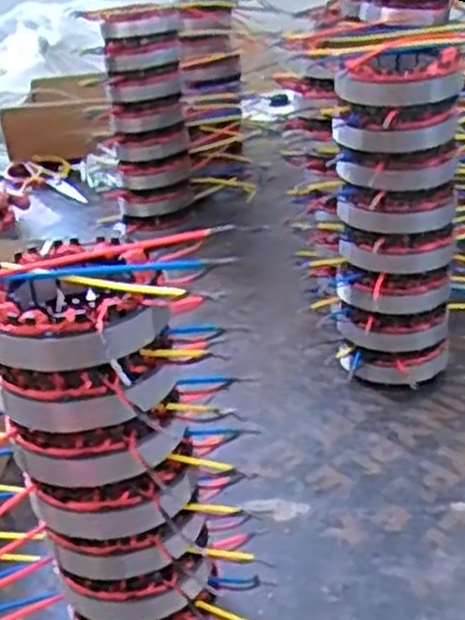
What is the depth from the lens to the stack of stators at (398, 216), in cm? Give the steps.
Opposite edges: (400, 50), (385, 385)
Actual size across the view ≈ 25.5 cm
Size in the image = sqrt((400 - 385)^2 + (385 - 50)^2) = 335 px
Focal length ≈ 810 px
Distance from the camera = focal length * actual size / size in the image = 810 * 25.5 / 335 = 61.7 cm
